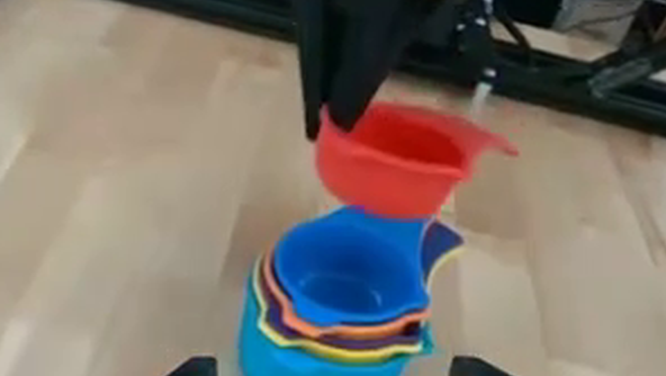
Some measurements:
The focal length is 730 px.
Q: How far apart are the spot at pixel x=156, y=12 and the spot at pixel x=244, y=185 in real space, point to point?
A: 23.7 cm
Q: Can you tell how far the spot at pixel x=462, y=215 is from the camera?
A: 51.1 cm
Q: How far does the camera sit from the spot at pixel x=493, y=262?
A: 48.0 cm
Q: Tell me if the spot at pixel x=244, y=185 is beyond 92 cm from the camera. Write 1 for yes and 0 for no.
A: 0
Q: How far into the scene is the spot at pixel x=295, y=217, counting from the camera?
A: 46.5 cm
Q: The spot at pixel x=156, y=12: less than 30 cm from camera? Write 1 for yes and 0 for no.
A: 0
